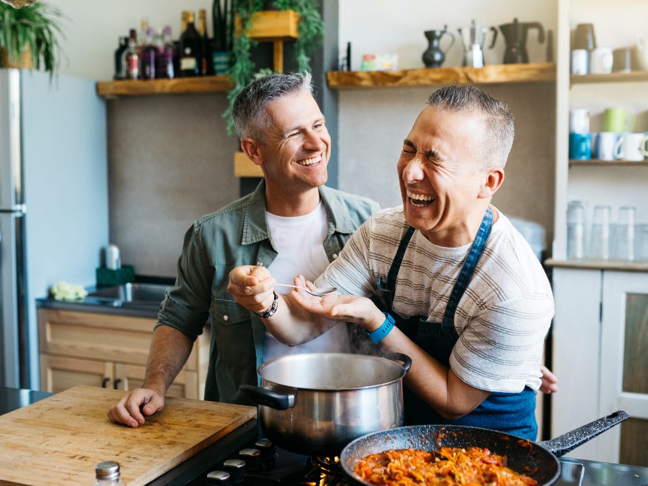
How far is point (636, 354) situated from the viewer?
3056 mm

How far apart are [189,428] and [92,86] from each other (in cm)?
290

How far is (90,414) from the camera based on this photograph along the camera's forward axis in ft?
5.21

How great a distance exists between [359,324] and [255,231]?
0.61m

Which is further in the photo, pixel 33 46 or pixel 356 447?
pixel 33 46

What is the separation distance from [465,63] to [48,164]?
2.11m

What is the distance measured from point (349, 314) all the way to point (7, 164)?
259 centimetres

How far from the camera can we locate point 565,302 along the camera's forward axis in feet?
10.2

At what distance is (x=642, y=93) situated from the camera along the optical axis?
10.6 ft

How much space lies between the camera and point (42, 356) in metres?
3.57

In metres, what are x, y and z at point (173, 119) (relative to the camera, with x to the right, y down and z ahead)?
(-0.85, -0.70, 4.02)

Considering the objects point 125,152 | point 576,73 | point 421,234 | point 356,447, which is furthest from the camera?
point 125,152

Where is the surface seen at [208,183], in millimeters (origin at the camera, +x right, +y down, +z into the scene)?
(-643, -330, 3976)

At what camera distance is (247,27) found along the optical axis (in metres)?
3.30

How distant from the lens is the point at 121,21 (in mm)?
4063

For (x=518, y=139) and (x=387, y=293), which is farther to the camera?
(x=518, y=139)

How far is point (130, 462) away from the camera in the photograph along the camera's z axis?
131 centimetres

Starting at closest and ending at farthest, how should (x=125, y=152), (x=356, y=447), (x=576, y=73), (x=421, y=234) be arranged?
(x=356, y=447)
(x=421, y=234)
(x=576, y=73)
(x=125, y=152)

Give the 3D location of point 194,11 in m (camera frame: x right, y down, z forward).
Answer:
(-0.70, -1.25, 3.86)

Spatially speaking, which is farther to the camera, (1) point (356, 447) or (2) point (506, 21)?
(2) point (506, 21)

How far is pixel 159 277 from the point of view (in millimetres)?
4107

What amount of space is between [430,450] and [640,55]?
246cm

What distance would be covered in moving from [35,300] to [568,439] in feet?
9.70
